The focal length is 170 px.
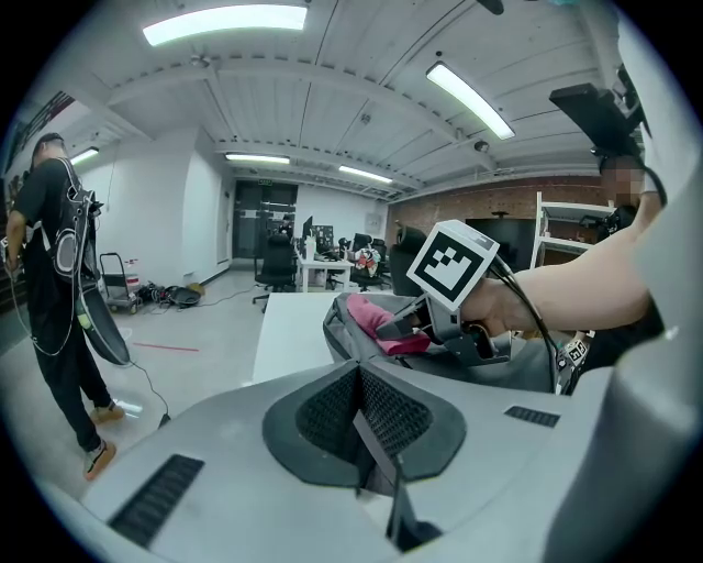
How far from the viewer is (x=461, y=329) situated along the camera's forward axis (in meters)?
0.159

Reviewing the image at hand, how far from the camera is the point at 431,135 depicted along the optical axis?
1993mm

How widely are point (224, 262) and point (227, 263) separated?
0.777 feet

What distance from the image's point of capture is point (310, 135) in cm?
236.6

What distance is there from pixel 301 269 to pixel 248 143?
2779mm

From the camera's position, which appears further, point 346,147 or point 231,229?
point 231,229

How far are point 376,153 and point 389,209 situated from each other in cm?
247.7

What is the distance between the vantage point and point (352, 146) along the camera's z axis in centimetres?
271.1

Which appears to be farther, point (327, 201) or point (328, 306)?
point (327, 201)

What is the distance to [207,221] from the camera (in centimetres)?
257.3

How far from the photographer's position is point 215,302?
2.086 meters

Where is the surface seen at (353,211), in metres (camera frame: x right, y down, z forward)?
(-0.078, -2.152, 4.929)

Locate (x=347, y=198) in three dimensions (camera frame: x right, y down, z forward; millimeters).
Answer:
(-245, -2533, 4788)

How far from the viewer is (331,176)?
12.412ft

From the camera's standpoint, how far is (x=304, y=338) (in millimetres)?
401

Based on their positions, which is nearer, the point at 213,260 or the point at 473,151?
the point at 473,151

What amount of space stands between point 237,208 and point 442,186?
5.487 metres

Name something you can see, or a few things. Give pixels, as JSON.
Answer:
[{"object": "thin black strap", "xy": [378, 455]}]
